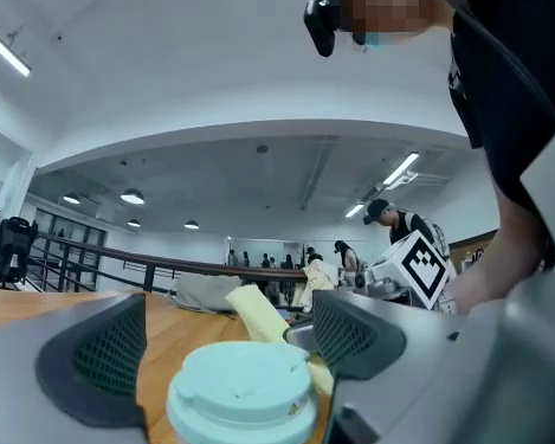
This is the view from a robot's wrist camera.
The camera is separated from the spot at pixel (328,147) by 3.48 meters.
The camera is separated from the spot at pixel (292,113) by 1.39 meters.
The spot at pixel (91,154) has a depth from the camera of 1.40 meters.
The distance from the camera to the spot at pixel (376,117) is 1.39 meters.
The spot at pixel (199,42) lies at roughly 1.52 meters from the camera.
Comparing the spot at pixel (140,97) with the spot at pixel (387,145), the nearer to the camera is the spot at pixel (140,97).
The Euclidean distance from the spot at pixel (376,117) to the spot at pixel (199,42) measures 2.35 meters.
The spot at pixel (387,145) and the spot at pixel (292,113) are 2.94 meters apart.
